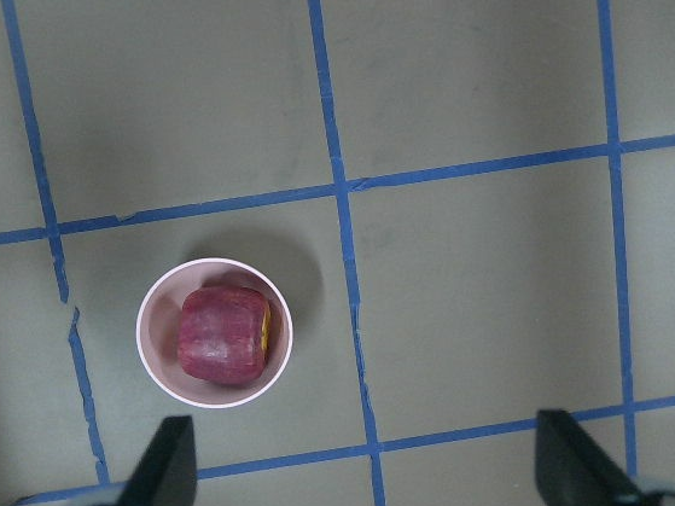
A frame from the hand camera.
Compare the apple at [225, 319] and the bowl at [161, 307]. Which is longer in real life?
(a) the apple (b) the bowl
b
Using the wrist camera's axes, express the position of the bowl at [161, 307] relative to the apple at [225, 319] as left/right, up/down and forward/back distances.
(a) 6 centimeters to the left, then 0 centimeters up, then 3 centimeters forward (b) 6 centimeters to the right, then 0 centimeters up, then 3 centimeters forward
a
